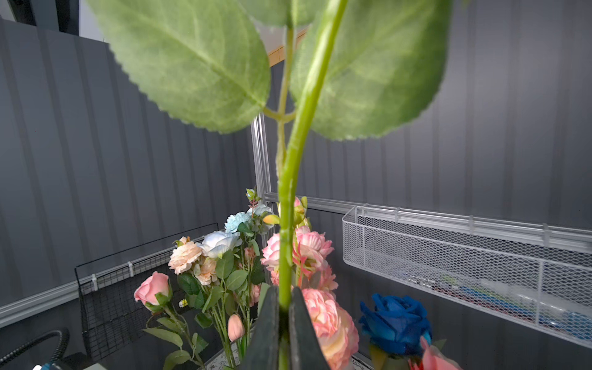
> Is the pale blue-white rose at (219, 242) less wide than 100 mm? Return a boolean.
true
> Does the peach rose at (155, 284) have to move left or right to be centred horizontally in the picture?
right
